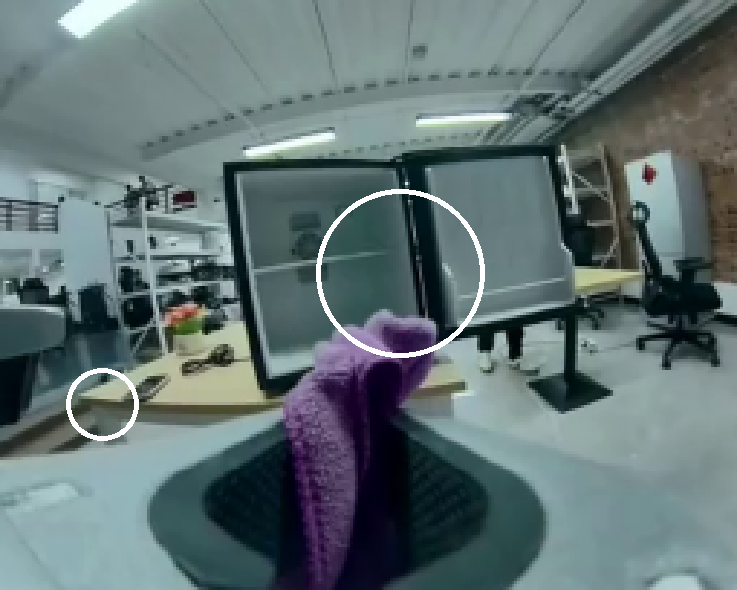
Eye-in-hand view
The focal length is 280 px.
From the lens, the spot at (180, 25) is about 4 feet away.
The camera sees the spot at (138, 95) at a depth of 6 feet.
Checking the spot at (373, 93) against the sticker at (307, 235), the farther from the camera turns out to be the spot at (373, 93).
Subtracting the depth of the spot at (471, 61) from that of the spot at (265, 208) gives -5 feet.
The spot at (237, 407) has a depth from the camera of 2 feet.
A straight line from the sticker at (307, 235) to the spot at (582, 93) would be 13 feet long.
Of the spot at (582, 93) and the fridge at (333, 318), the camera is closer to the fridge at (333, 318).
